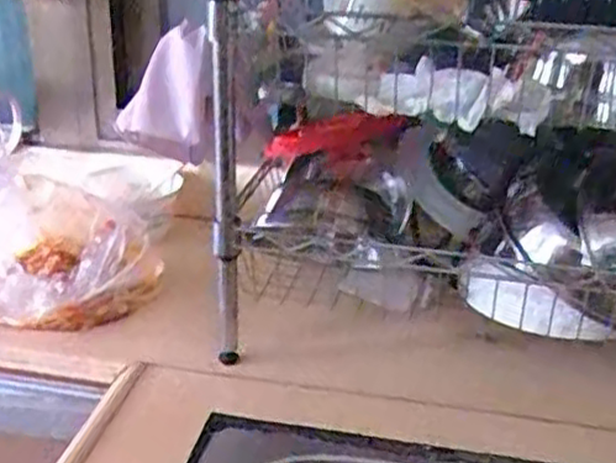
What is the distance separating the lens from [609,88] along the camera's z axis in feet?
2.061

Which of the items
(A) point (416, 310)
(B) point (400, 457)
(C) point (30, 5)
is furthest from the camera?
(C) point (30, 5)

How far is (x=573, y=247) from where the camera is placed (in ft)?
2.340

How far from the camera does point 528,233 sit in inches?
29.39

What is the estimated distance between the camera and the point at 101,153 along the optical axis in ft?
3.595

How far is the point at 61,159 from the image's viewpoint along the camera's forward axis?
1.104 metres

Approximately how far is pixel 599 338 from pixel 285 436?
11.37 inches

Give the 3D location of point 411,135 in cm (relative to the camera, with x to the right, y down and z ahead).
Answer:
(10.9, -10.1, 83.3)

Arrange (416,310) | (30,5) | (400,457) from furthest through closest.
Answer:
(30,5)
(416,310)
(400,457)

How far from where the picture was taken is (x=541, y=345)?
74.1cm

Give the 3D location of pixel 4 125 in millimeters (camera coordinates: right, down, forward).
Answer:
(-425, -149, 1094)

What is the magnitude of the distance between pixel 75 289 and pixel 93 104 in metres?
0.381

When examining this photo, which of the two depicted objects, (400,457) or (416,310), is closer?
(400,457)

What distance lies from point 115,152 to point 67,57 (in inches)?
5.69

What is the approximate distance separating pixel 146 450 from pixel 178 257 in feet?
1.182

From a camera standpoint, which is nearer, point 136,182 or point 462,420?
point 462,420

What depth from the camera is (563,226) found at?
2.366 feet

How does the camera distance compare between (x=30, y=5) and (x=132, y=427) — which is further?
(x=30, y=5)

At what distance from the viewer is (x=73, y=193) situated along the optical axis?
882 millimetres

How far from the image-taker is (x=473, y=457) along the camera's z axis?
67.5 cm

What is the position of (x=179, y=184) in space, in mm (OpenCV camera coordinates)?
(-169, -62, 1041)

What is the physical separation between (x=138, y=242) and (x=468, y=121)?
0.357m

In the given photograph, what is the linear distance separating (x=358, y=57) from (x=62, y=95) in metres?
0.544
